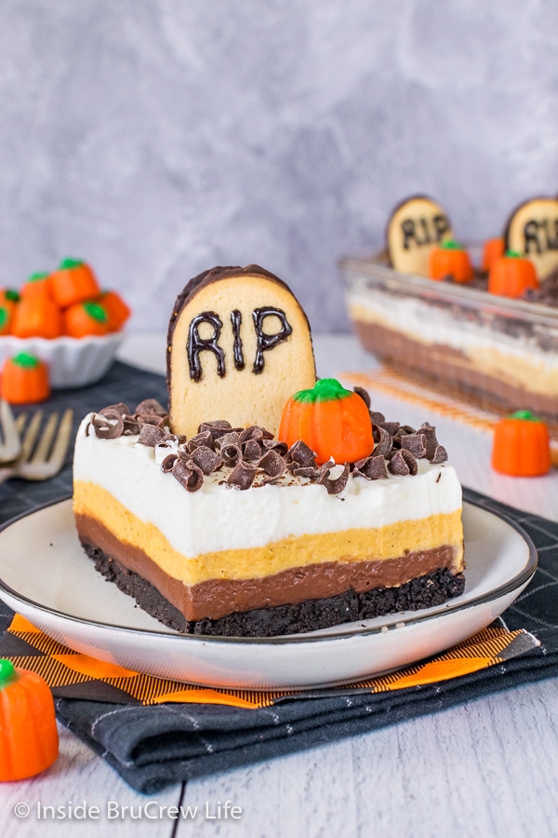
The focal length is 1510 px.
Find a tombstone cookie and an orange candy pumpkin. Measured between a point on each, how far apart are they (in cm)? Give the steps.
Tombstone cookie: pixel (235, 350), depth ≈ 42.3 cm
Orange candy pumpkin: pixel (328, 423), depth ≈ 39.3 cm
Difference across the image ≈ 3.2 cm
Depth difference = 42.3 - 39.3 = 3.0 cm
Total distance = √(difference across the image² + depth difference²) = √(3.2² + 3.0²) = 4.4 cm
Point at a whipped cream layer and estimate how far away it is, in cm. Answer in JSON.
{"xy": [258, 503], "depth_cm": 37.9}
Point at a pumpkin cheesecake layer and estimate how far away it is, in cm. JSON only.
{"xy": [261, 529], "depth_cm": 38.1}
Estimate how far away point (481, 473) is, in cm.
54.6
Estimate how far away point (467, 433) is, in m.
0.60
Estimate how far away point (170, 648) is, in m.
0.35
